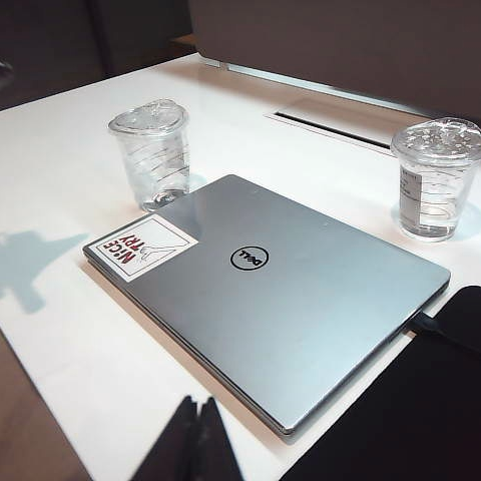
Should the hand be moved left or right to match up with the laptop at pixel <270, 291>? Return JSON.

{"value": "right"}

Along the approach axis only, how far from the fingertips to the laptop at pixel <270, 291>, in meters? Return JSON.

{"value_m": 0.281}

